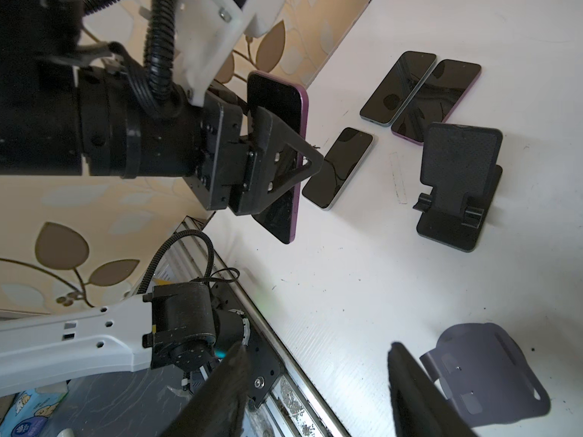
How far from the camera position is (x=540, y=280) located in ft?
0.795

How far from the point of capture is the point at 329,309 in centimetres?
35.6

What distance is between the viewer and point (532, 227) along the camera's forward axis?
0.262 metres

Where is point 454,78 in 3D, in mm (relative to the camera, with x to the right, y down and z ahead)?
(258, -207, 375)

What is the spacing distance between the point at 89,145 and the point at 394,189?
34.6 centimetres

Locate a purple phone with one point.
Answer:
[286,157]

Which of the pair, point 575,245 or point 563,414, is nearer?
point 563,414

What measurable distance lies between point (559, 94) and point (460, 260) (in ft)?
0.796

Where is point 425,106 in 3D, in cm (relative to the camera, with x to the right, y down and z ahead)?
(21.6, -16.8, 38.5)

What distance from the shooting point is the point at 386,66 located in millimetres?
470

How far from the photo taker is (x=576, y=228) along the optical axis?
0.240 metres

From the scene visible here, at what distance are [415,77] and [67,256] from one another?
72.0cm

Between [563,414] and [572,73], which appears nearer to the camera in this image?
[563,414]

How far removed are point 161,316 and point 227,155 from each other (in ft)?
0.806

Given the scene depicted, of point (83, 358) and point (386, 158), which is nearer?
point (83, 358)

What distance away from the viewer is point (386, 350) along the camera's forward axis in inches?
11.76

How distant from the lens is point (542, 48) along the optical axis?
32.5cm

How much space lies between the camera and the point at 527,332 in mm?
235

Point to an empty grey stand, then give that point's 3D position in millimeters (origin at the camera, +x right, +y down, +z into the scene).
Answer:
(488, 376), at (148, 111, 180)
